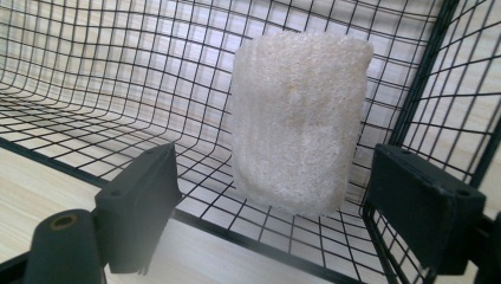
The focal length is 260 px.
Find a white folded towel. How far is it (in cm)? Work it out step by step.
Location: (295, 118)
Edges: (280, 209), (307, 33)
Size in the image = sqrt((307 - 280)**2 + (209 - 33)**2) = 178 px
Actual size ~ 7.4 cm
Depth = focal length * actual size / size in the image = 260 * 7.4 / 178 = 10.8 cm
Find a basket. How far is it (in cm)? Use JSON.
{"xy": [89, 71], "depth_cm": 20.6}
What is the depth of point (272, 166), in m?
0.113
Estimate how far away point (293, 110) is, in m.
0.106
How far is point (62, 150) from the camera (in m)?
0.222
